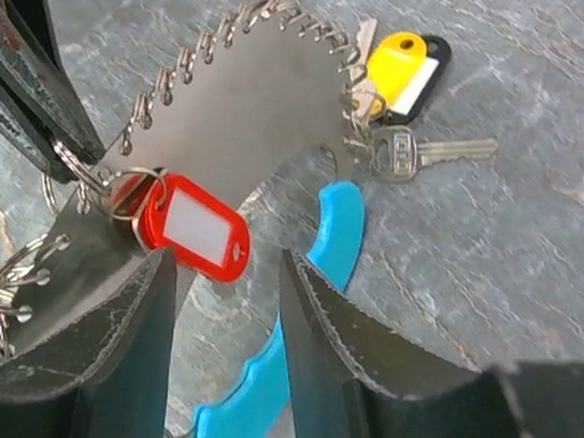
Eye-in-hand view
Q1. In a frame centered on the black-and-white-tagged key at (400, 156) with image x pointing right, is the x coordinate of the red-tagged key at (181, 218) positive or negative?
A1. negative

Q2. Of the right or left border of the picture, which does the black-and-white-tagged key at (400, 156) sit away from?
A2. left

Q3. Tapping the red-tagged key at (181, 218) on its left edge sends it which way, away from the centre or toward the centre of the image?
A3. toward the centre

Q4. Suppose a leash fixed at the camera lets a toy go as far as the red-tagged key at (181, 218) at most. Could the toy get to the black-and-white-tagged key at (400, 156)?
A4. no

